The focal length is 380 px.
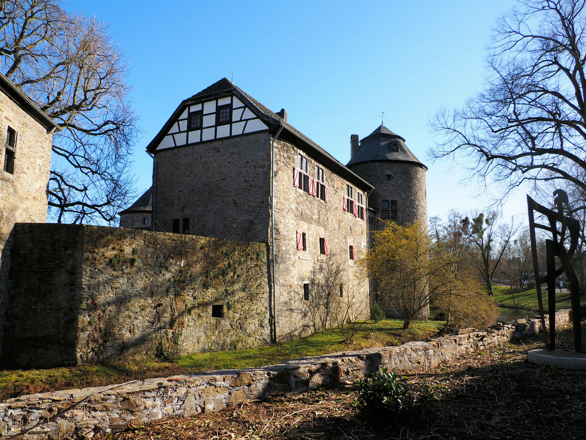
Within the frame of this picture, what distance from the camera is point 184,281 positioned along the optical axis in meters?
10.8

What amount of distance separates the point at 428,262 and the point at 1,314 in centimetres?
1463

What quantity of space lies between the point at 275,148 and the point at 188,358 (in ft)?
25.3

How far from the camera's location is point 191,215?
14937 mm

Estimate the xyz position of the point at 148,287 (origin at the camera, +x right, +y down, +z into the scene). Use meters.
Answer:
(-3.85, 1.80, 10.16)

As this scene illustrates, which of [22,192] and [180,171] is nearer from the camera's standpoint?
[22,192]

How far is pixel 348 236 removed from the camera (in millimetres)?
19694

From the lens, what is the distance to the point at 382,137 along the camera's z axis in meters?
26.1

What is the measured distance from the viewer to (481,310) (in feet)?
54.2

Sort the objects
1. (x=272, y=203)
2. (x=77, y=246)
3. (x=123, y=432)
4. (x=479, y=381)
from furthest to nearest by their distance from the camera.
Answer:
1. (x=272, y=203)
2. (x=77, y=246)
3. (x=479, y=381)
4. (x=123, y=432)

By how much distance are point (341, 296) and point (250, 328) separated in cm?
682

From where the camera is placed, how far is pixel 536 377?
217 inches

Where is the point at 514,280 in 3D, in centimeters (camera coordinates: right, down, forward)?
(2613, 706, 4487)

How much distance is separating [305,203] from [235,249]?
4.44 m

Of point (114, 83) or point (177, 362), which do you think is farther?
point (114, 83)

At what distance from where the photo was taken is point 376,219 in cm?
2429

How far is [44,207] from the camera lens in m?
11.0

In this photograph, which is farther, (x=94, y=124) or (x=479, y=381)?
(x=94, y=124)

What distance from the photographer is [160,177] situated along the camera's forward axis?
15.8 meters

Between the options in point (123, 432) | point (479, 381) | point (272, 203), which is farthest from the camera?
point (272, 203)

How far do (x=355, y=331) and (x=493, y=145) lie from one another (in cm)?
938

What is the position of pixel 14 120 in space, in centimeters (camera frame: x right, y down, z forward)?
(-720, -258, 984)

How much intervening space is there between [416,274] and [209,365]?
32.5 feet
